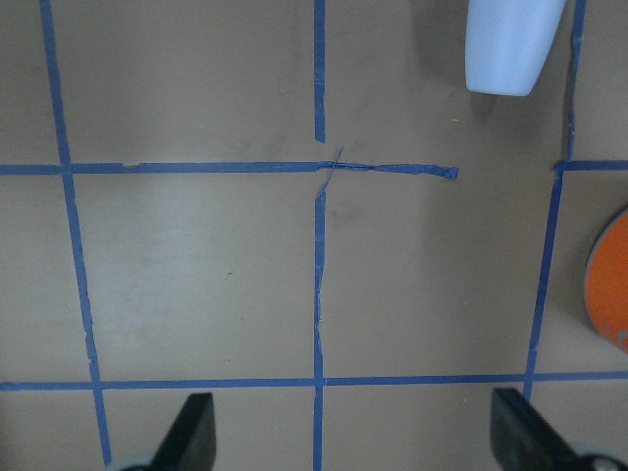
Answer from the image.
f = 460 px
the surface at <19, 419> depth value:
51.7 cm
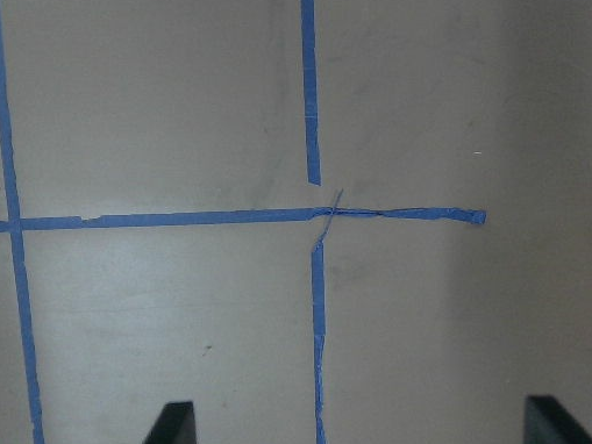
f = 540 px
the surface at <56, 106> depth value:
43.2 cm
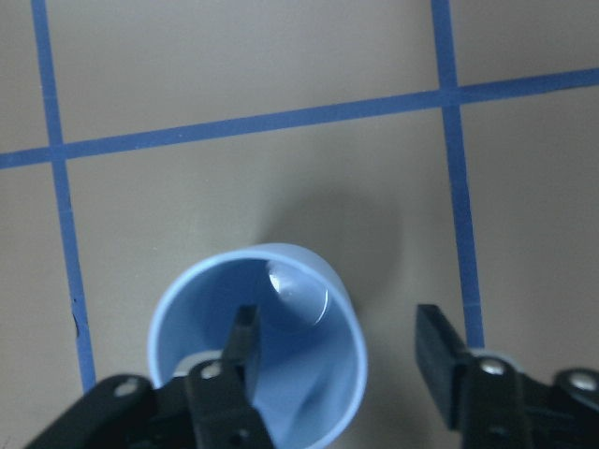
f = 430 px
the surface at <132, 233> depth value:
27.1 cm
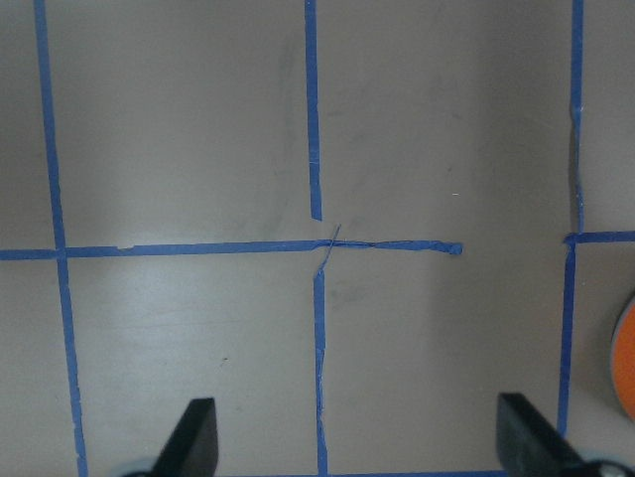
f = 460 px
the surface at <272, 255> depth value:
43.8 cm
